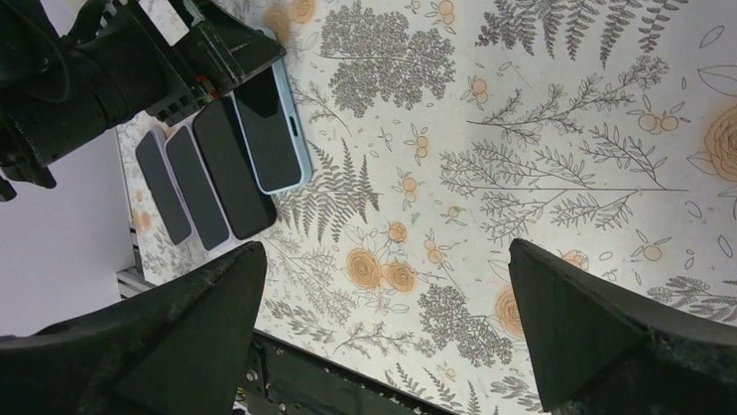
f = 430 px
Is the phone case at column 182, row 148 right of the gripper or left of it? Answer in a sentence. Aligning the TCP with the phone case at column 182, row 148 requires a shift to the left.
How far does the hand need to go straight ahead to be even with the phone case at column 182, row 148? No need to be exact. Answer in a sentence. Depth-wise, along the approach, the phone case at column 182, row 148 lies in front of the fingers by 292 mm.
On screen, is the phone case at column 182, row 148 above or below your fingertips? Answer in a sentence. In the image, the phone case at column 182, row 148 is above the fingertips.
